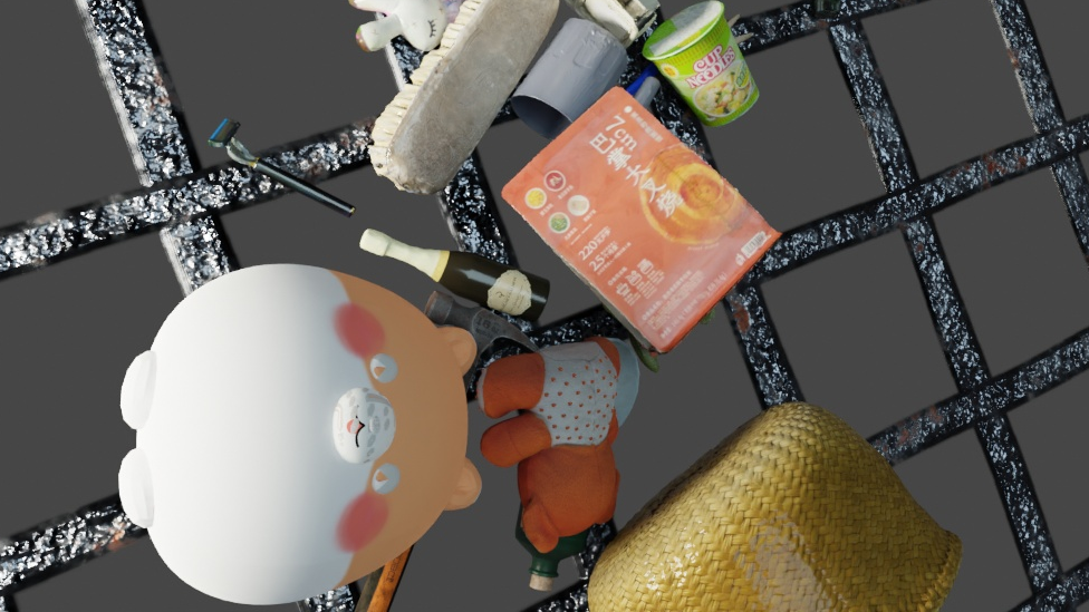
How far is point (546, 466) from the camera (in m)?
0.866
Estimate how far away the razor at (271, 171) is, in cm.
95.9
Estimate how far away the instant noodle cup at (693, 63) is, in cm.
108.8
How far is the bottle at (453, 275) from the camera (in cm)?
99.0
